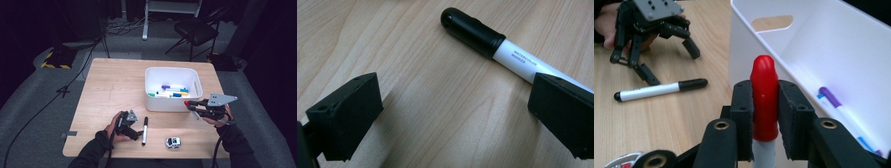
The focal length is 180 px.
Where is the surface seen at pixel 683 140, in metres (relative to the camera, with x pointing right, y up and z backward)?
(-0.078, -0.076, -0.248)

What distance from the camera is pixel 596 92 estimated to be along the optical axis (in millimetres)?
283

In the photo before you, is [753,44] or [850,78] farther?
[850,78]

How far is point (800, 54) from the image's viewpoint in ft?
1.160

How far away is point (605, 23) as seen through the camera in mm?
312

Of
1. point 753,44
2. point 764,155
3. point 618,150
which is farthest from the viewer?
point 618,150

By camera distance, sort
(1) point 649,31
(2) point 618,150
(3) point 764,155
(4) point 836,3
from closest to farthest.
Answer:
(3) point 764,155 < (2) point 618,150 < (4) point 836,3 < (1) point 649,31

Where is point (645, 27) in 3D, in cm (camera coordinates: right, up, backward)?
(-14.6, 8.6, -28.0)

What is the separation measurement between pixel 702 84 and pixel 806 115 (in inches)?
9.92

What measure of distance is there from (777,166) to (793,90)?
0.565 ft

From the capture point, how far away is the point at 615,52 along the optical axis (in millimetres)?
262

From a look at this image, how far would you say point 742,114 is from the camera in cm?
7.3

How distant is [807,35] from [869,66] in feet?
0.373

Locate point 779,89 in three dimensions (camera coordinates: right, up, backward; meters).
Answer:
(0.020, -0.003, -0.096)

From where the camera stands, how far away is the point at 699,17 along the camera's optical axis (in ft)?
1.575

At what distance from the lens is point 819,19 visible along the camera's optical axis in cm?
30.4

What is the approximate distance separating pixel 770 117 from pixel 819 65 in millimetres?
270

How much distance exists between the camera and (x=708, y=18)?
48.4 cm

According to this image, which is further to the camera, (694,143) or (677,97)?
(677,97)

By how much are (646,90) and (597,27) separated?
161 millimetres

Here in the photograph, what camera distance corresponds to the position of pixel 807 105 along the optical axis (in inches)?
2.96

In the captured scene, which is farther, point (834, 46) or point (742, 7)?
point (834, 46)

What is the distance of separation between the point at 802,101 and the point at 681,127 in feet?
0.722
